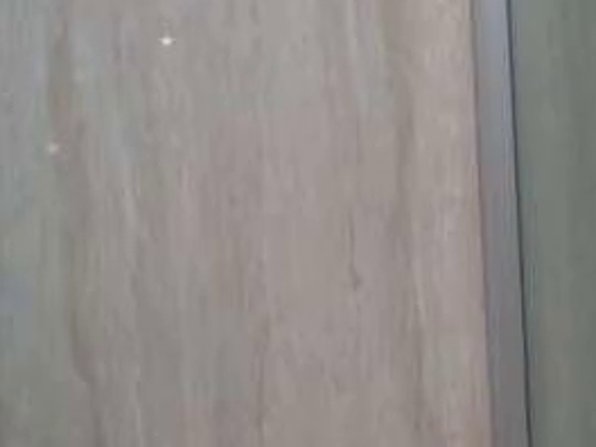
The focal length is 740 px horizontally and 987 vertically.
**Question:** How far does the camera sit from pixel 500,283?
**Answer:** Roughly 78.6cm.

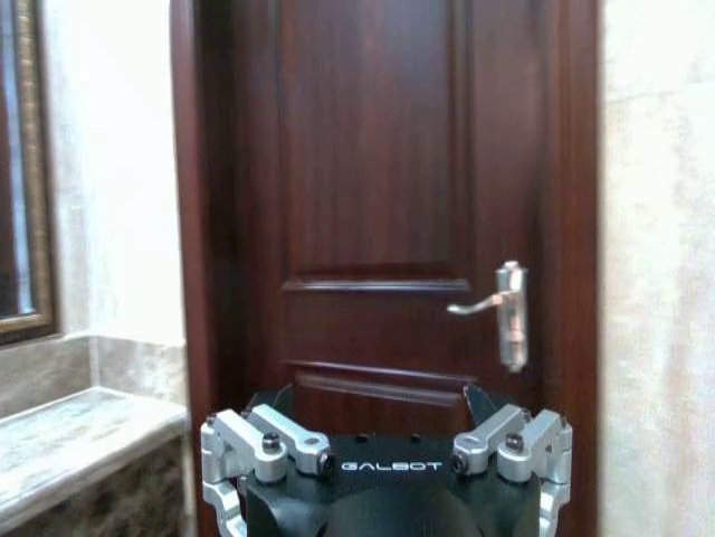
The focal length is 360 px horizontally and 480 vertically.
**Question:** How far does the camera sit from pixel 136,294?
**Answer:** Roughly 93.8cm.

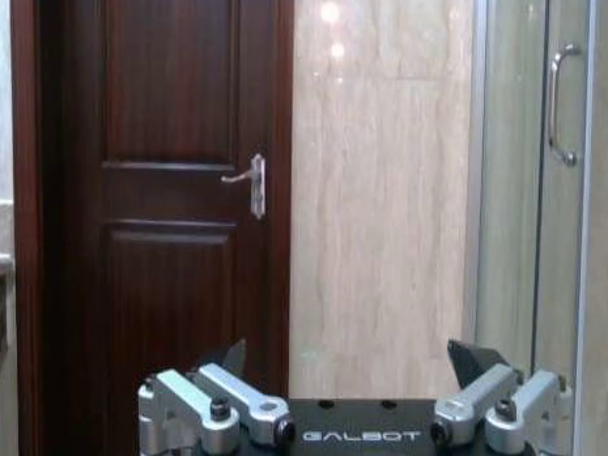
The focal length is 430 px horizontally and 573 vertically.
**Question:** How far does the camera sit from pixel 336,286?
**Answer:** Roughly 125.0cm.

